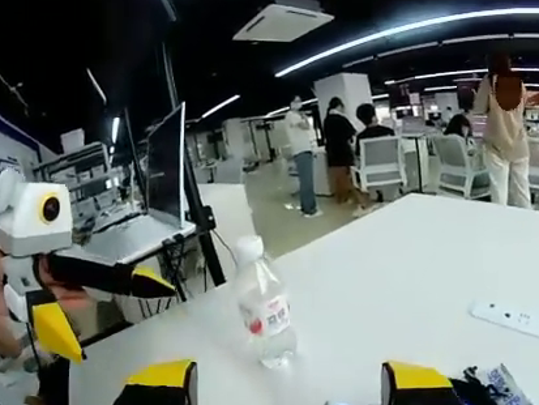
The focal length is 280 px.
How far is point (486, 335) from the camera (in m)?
0.283
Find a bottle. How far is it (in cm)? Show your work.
Position in the image: (259, 288)
Endpoints: (239, 307), (286, 296)
Size in the image = sqrt((286 - 239)^2 + (307 - 296)^2) = 48 px
Real size: about 5.5 cm
Distance = focal length * real size / size in the image = 280 * 5.5 / 48 = 32.1 cm
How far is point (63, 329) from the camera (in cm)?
11.7
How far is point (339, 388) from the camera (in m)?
0.282
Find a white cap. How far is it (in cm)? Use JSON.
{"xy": [249, 246], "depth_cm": 28.7}
